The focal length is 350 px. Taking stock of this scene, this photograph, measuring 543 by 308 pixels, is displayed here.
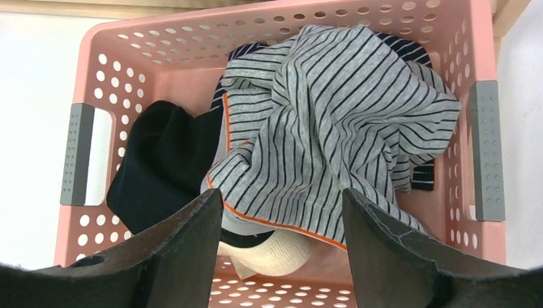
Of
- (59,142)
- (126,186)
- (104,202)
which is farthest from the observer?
(59,142)

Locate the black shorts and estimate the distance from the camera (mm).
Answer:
(157, 162), 246 mm

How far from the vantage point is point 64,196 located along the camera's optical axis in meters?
0.27

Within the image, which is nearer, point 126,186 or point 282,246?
point 282,246

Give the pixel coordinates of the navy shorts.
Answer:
(422, 177)

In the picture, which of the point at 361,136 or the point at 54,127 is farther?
the point at 54,127

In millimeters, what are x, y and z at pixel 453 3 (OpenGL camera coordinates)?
(114, 94, -214)

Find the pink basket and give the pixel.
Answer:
[283,10]

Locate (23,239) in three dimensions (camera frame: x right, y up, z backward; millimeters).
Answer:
(-263, -91, -380)

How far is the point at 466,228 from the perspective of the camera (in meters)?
0.21

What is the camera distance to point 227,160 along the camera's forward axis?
19.2 centimetres

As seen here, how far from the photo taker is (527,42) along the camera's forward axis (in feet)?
0.87

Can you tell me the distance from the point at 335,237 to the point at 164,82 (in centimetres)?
23.6

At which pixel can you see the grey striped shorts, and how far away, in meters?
(332, 121), 0.186 meters

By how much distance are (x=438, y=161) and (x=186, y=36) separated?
0.730 ft

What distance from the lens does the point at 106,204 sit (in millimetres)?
297

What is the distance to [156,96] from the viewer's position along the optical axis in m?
0.35

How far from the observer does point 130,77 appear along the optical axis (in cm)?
32.4

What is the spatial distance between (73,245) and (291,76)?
20.8cm

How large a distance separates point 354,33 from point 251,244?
0.14 m

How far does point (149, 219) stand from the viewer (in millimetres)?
250
